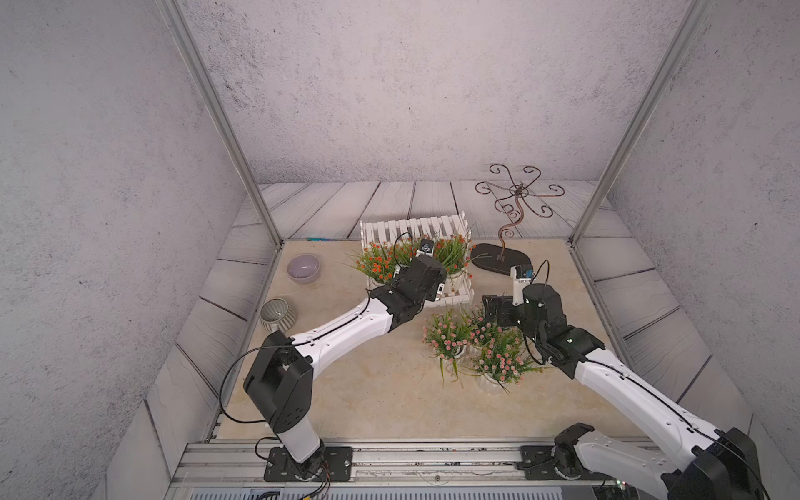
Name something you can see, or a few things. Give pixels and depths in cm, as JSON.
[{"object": "purple ceramic bowl", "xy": [302, 268], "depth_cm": 110.3}, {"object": "bronze wire scroll stand", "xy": [519, 192], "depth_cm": 92.3}]
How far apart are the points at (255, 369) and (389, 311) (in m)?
0.233
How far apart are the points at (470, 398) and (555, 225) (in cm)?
75.5
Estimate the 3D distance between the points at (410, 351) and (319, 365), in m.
0.505
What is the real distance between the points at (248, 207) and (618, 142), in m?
1.218
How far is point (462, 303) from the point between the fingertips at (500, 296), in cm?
10.0
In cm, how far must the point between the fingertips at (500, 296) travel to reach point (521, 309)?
12.6
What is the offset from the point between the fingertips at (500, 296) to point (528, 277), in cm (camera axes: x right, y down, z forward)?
2.5, -5.6, -12.6
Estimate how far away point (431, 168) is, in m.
1.043
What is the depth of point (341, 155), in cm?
100.5
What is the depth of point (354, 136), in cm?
95.7
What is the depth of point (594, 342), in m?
0.560
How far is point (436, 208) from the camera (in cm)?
116.6
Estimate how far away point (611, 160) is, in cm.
99.9
